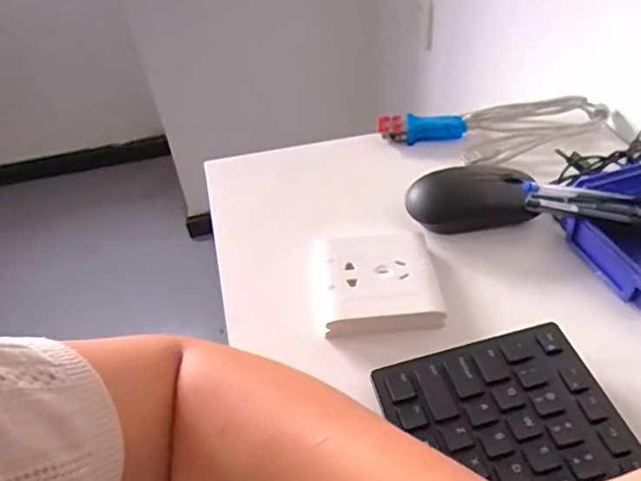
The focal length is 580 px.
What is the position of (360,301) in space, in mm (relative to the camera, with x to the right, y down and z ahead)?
(28, 43, 406)

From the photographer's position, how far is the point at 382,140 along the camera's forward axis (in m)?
0.562

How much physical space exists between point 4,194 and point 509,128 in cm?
163.4

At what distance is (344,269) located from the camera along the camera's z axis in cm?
42.7

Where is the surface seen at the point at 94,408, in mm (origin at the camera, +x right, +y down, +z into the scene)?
(-98, 72, 249)

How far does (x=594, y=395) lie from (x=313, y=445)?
0.610 feet

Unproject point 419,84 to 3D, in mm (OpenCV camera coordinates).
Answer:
(180, -285, 1054)

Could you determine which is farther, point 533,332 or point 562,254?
point 562,254

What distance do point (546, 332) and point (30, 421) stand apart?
294 millimetres

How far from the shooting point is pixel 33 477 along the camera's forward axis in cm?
21.7

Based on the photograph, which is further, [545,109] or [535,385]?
[545,109]

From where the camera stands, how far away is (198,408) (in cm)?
27.8

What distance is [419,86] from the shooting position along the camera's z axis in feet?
3.471

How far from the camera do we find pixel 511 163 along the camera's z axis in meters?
0.530

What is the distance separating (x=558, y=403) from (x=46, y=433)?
26.7 centimetres

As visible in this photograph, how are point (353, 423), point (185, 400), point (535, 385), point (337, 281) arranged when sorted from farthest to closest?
point (337, 281)
point (535, 385)
point (185, 400)
point (353, 423)

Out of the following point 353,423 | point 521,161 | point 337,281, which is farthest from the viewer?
point 521,161

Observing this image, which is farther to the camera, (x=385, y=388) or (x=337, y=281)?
(x=337, y=281)

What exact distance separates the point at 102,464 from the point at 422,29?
0.897 meters

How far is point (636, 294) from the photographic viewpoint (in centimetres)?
39.8

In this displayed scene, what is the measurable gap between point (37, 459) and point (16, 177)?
6.004ft

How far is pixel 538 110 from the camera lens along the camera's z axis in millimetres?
565

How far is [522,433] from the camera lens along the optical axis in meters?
0.322
